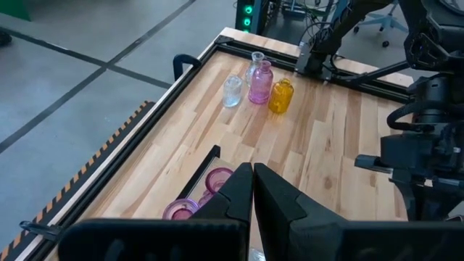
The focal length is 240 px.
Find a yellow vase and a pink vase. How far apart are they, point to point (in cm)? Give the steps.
Yellow vase: pixel (283, 90), depth ≈ 65.7 cm
Pink vase: pixel (263, 76), depth ≈ 66.5 cm
Difference across the image ≈ 6.8 cm
Depth difference = 66.5 − 65.7 = 0.8 cm
Distance = √(difference across the image² + depth difference²) = √(6.8² + 0.8²) = 6.8 cm
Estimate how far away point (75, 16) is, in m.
2.745
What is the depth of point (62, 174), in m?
1.458
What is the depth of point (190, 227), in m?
0.034
